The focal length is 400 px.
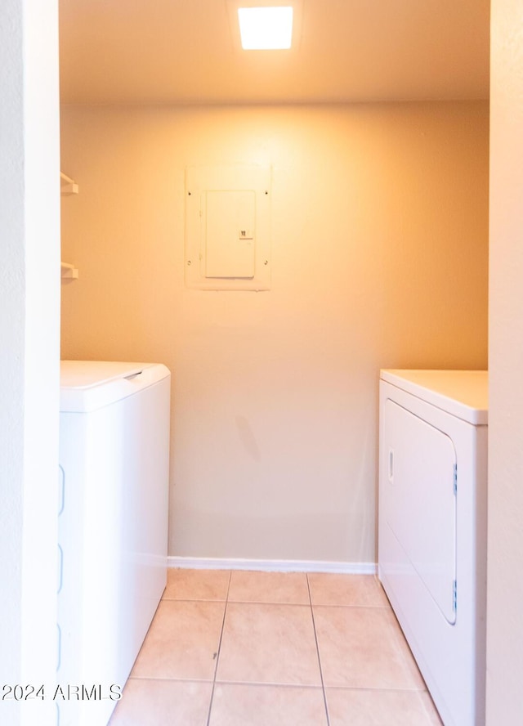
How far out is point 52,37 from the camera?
2.56 ft

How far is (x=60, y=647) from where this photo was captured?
93cm

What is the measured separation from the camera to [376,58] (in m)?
1.55

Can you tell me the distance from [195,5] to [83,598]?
5.87 ft

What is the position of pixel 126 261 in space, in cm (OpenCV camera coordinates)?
(-65, -49, 191)

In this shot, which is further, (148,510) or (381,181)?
(381,181)

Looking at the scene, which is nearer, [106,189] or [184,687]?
[184,687]

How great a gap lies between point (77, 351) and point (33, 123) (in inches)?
53.7

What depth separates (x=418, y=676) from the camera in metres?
1.29

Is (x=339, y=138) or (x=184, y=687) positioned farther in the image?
(x=339, y=138)

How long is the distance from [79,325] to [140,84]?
1.11 metres

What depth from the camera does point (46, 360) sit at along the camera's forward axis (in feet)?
2.57

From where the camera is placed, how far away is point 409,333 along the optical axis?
1881 mm

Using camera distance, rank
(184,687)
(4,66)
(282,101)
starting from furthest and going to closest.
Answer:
(282,101), (184,687), (4,66)

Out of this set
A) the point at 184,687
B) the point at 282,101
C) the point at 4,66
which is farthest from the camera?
the point at 282,101

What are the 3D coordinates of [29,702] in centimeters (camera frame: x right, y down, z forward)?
(-43, 64, 74)

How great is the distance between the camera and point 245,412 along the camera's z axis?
6.24 ft

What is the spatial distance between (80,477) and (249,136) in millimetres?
1668

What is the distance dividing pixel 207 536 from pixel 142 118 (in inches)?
79.4

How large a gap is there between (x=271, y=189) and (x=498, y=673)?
184 cm

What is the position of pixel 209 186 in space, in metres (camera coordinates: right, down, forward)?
(-0.24, -0.83, 1.86)

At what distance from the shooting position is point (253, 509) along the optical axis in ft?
6.22

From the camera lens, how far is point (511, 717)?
0.75m
